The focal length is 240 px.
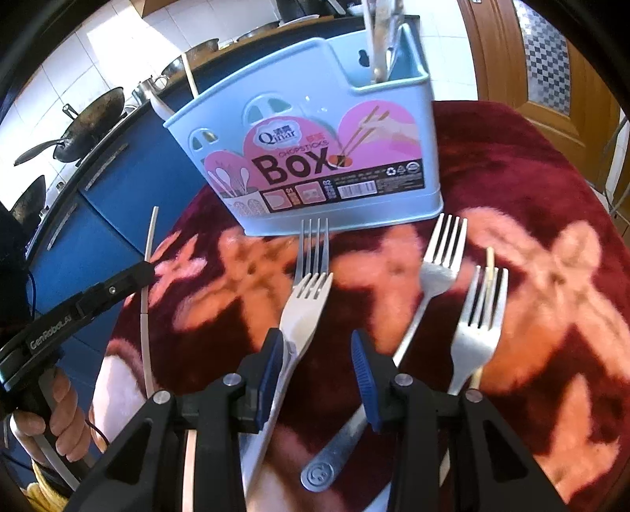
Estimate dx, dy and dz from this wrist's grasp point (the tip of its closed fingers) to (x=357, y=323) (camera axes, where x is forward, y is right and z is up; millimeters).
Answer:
(5, 23, 8)

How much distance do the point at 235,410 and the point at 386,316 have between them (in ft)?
0.309

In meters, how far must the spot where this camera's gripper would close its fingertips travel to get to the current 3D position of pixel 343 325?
0.018

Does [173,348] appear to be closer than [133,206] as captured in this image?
Yes

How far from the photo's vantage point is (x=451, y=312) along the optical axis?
11.7 centimetres

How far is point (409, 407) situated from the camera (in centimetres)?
6.5

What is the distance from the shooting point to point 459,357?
9.9 cm

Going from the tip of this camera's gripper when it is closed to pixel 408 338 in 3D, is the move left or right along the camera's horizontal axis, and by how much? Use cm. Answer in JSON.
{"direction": "right", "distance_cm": 4.7}

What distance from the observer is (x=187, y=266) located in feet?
0.793

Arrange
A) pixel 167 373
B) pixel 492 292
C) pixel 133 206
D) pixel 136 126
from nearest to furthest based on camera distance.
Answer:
pixel 492 292 → pixel 167 373 → pixel 136 126 → pixel 133 206

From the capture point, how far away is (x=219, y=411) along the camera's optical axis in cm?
6.1

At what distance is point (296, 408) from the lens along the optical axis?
0.380 feet

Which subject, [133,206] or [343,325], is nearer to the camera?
[343,325]

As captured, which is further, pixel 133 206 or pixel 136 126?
pixel 133 206

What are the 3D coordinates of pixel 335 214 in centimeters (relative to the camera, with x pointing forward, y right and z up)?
(18.1, 1.5, 4.5)

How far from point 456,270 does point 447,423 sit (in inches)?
3.70

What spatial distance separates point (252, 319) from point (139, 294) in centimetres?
19.1

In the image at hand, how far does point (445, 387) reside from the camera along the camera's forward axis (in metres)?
0.095

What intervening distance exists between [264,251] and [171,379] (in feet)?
0.444

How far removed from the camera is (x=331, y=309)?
14.6 cm

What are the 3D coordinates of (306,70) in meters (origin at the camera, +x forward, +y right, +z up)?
(0.094, -0.005, 0.107)

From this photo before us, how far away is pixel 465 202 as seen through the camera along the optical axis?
0.161 m

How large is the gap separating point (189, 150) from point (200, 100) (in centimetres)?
5.2

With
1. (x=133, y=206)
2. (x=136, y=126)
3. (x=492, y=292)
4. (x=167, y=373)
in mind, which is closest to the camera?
(x=492, y=292)

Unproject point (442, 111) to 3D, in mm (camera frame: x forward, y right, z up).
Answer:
(264, 189, 242)

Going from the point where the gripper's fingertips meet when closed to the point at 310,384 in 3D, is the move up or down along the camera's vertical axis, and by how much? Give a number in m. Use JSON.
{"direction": "down", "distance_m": 0.024}

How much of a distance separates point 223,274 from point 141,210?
493 millimetres
